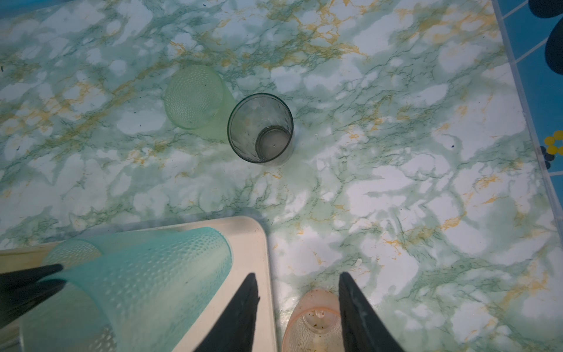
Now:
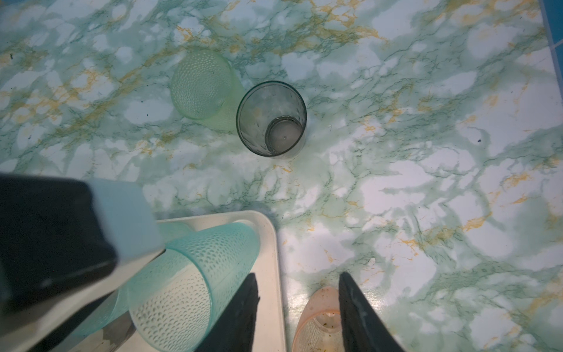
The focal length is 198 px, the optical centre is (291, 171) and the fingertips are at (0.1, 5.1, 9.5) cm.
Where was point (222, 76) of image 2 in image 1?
[214, 88]
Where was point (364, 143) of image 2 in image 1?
[349, 149]
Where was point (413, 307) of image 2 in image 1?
[398, 305]
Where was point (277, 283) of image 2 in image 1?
[268, 287]
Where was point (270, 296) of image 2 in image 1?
[263, 299]
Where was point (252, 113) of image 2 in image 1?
[242, 122]
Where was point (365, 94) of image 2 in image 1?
[349, 104]
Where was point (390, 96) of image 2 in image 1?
[372, 106]
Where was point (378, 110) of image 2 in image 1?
[361, 119]
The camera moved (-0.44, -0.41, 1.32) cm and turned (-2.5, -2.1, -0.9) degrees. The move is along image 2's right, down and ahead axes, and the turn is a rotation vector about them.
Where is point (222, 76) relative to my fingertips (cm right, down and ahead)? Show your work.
In image 1: (214, 88)
Lens distortion: small
Corrected for the turn = (214, 88) rotated by (2.5, 2.1, 0.9) degrees = (222, 78)
Disparity in y = 78 − 76 = 2 px, too small to triangulate
Depth by eye ≈ 21.3 cm
Right of the camera ≈ -7.5 cm
Down from the camera ≈ -9.7 cm
From the fingertips = (right, down, depth) − fingertips = (-7.5, -9.7, 21.3) − (0.1, 5.1, 9.5) = (-7.6, -14.8, 11.8) cm
Would closing now pinch that exact spot? no
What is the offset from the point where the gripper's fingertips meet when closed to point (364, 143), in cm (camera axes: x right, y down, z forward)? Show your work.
In image 1: (349, 149)
Lens distortion: small
Corrected for the turn = (349, 149) rotated by (2.5, 2.1, 0.9) degrees = (358, 141)
Disparity in x = 358 − 364 = -6 px, too small to triangulate
Depth by eye ≈ 26.1 cm
Right of the camera ≈ 9.5 cm
Down from the camera ≈ -3.6 cm
From the fingertips = (right, down, depth) − fingertips = (9.5, -3.6, 26.1) − (0.1, 5.1, 9.5) = (9.4, -8.7, 16.6) cm
Would closing now pinch that exact spot? no
